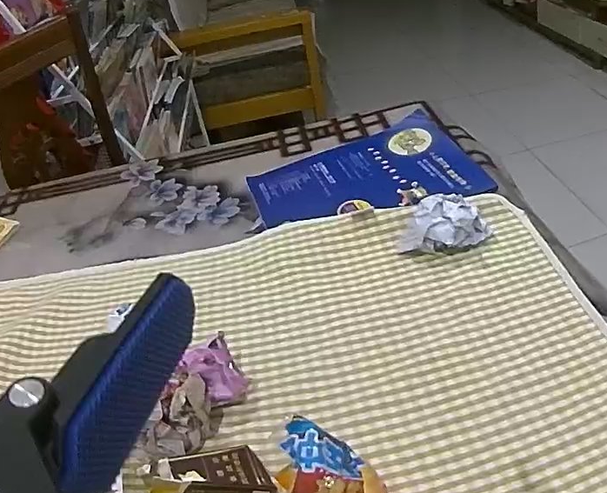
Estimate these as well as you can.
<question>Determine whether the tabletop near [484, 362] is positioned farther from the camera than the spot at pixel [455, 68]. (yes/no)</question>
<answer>no</answer>
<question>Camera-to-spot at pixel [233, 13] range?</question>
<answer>The camera sees the spot at pixel [233, 13] at a depth of 2.86 metres.</answer>
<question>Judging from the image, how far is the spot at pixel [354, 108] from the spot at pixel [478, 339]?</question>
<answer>The real-world distance between the spot at pixel [354, 108] and the spot at pixel [478, 339] is approximately 2.22 metres.</answer>
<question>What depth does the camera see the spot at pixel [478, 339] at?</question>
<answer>From the look of it, the spot at pixel [478, 339] is 0.42 metres from the camera.</answer>
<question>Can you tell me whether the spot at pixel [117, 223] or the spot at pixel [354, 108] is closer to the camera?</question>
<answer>Of the spot at pixel [117, 223] and the spot at pixel [354, 108], the one in front from the camera's view is the spot at pixel [117, 223].</answer>
